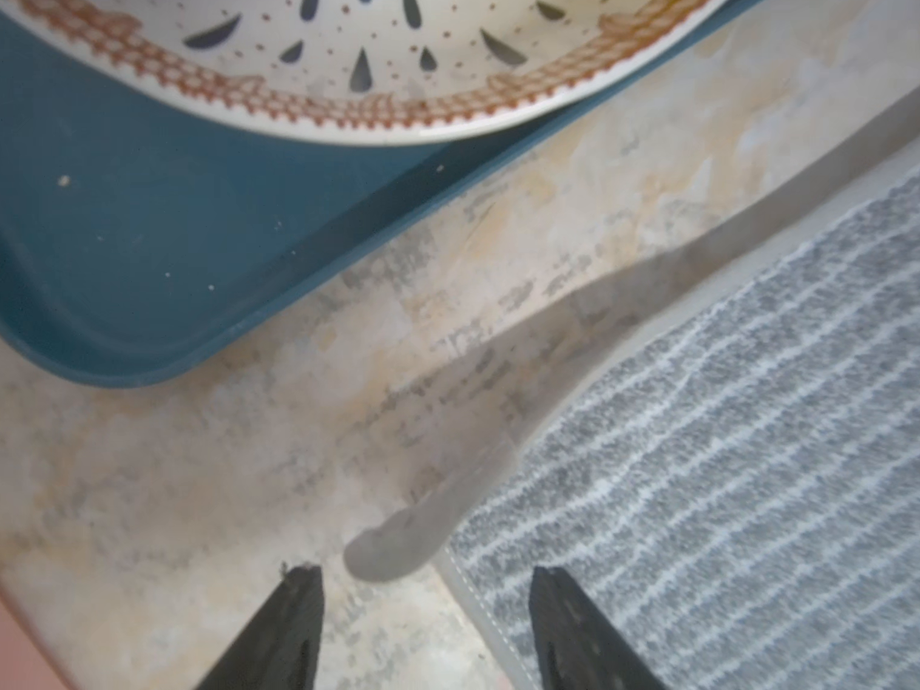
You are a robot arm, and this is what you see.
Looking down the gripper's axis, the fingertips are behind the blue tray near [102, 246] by 4.3 cm.
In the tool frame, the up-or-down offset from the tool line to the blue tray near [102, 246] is 6.0 cm up.
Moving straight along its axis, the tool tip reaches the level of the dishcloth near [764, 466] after 3.2 cm.
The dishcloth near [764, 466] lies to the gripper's right.
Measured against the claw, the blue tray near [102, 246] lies left.
